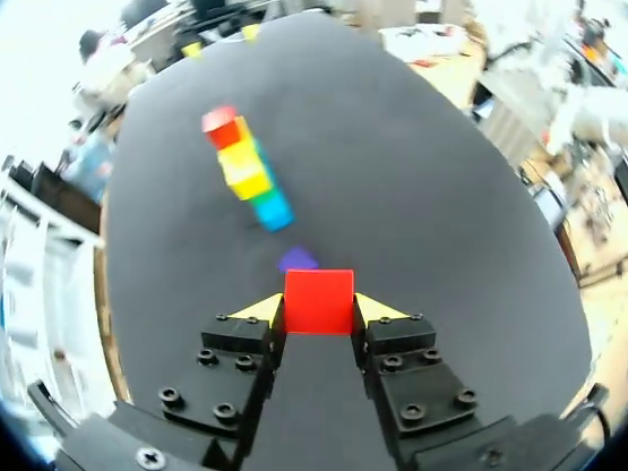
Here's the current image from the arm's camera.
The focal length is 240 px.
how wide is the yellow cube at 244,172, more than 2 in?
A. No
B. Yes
A. No

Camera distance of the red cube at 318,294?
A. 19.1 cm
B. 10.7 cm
B. 10.7 cm

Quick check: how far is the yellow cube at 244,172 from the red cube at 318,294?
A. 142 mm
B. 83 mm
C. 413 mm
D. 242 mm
A. 142 mm

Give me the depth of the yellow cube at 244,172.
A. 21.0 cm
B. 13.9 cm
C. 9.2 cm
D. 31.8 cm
A. 21.0 cm

